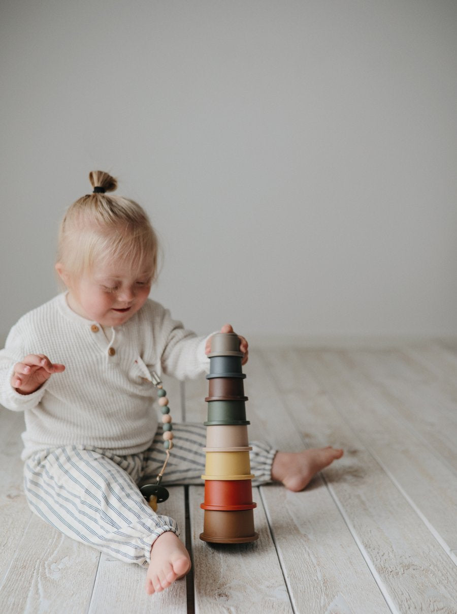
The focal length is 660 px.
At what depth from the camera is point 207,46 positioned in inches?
100.0

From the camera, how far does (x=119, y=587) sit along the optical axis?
2.94ft

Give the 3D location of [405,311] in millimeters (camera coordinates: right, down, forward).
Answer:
(754, 18, 2807)

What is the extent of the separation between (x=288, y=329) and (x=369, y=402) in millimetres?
927

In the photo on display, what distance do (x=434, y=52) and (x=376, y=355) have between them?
1.23 meters

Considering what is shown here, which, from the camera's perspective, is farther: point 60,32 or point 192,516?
point 60,32

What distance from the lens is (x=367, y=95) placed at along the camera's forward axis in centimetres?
265

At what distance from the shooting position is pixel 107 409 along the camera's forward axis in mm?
1192

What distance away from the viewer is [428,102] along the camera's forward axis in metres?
2.68

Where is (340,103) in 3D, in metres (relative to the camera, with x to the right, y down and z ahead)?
(0.45, -0.81, 2.64)

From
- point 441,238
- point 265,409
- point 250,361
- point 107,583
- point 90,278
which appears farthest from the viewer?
point 441,238

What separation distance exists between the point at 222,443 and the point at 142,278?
0.32m

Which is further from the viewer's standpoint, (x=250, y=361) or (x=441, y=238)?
(x=441, y=238)

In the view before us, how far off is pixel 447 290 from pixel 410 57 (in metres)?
0.97

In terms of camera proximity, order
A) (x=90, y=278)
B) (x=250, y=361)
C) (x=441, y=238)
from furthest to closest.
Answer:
(x=441, y=238) → (x=250, y=361) → (x=90, y=278)

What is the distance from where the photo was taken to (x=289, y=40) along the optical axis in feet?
8.41

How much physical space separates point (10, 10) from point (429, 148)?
1.71m

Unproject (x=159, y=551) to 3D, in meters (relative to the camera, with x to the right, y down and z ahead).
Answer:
(-0.09, 0.33, 0.88)

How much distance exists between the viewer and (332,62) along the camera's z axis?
2.60 meters

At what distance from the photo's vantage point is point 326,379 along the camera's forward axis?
2.12 m

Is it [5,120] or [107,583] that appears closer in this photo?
[107,583]

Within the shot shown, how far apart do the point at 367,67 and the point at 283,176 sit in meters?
0.54

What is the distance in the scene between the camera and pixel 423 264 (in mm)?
2789
